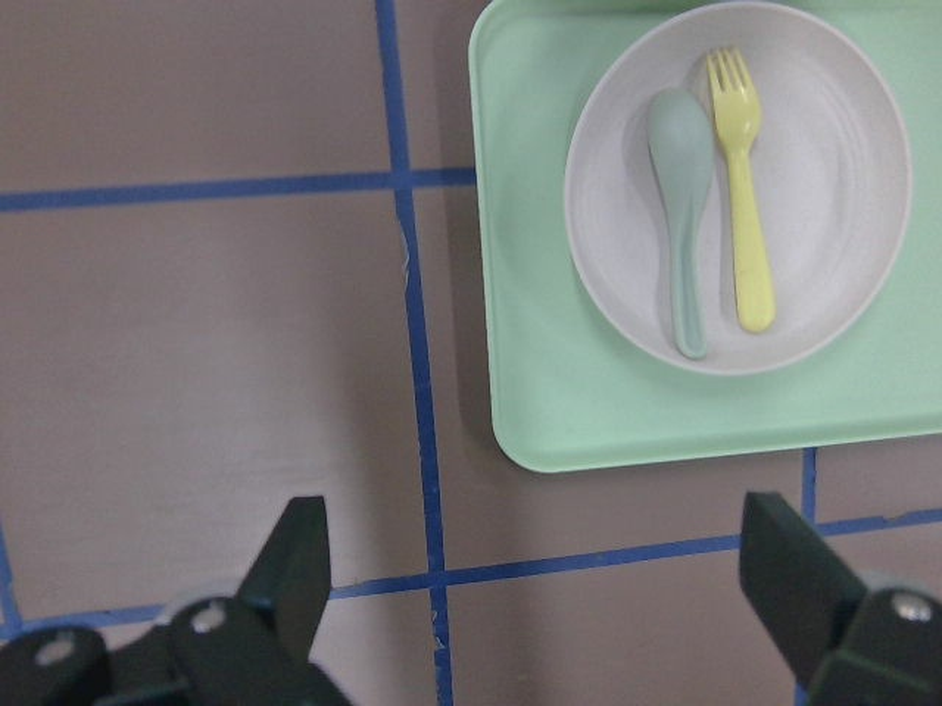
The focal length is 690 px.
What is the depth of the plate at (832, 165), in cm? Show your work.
Physical span ≈ 19.5 cm
Edge pixels: (565, 188), (911, 188)
Span in pixels = 911 - 565 = 346 px
Depth = focal length * physical span / span in pixels = 690 * 19.5 / 346 = 38.9 cm
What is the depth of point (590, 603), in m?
0.427
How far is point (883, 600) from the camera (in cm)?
10.2
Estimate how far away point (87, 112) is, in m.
0.342
